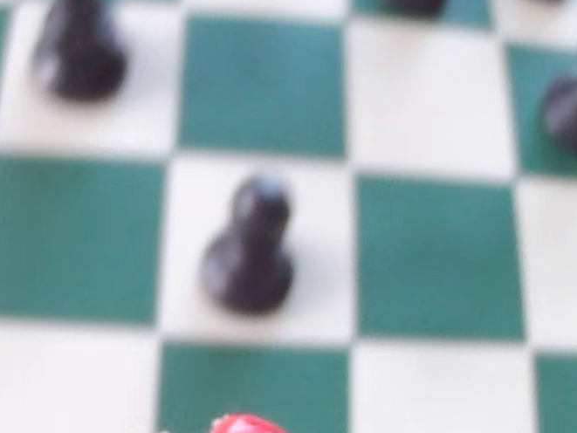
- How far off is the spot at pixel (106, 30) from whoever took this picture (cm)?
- 23.9cm.
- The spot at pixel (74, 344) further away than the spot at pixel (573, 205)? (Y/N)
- N.
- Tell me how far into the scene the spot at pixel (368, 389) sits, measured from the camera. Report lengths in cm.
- 21.6cm.
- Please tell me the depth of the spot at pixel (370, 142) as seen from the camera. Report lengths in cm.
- 24.8cm.
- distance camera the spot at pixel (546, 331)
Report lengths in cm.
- 22.7cm.
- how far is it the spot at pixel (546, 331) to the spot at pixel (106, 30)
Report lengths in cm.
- 11.9cm.
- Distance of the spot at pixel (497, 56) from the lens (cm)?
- 26.8cm.
